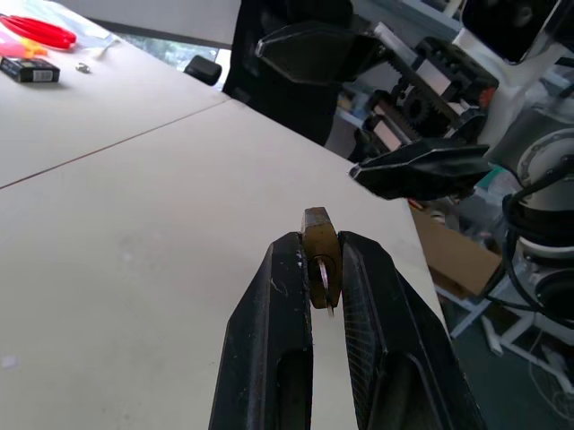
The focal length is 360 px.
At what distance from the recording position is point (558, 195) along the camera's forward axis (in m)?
0.236

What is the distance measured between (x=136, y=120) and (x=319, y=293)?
40.8 centimetres

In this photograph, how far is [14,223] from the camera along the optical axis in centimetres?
22.9

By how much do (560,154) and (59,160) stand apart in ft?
1.222

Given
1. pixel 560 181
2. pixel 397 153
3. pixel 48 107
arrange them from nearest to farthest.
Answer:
pixel 397 153
pixel 560 181
pixel 48 107

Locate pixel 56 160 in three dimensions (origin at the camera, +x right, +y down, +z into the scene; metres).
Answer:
(-0.197, -0.048, 0.298)

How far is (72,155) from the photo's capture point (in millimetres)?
314

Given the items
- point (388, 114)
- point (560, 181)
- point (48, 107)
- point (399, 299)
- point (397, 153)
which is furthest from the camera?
point (48, 107)

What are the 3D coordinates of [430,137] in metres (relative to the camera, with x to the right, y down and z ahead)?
(0.070, -0.038, 0.170)

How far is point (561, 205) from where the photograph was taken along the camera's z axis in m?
0.238

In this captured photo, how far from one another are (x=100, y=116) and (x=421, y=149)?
0.371 meters

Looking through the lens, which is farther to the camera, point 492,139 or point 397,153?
point 492,139

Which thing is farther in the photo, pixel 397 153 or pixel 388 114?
pixel 388 114

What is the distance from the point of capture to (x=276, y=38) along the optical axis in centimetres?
15.4

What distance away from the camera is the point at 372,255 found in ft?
0.265

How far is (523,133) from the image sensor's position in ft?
0.697

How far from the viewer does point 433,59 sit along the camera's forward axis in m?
0.169

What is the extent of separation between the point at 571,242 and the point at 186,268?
0.276 metres

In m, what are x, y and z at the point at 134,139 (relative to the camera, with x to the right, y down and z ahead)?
(-0.168, -0.086, 0.387)

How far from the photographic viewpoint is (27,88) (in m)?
0.371

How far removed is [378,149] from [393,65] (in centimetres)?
4.3

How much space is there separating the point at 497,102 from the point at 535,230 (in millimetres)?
128

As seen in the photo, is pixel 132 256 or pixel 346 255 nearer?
pixel 346 255
